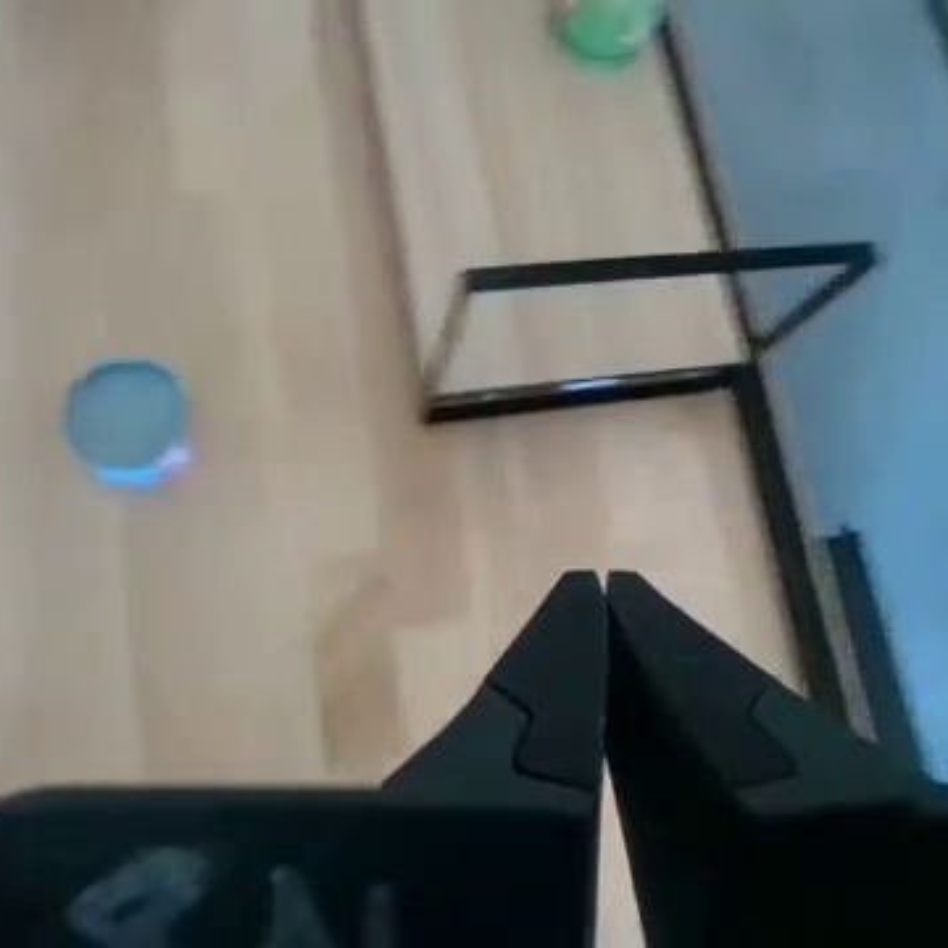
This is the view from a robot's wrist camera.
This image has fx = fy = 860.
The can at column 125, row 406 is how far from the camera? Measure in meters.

0.466 m

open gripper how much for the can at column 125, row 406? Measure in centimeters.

6.3 cm

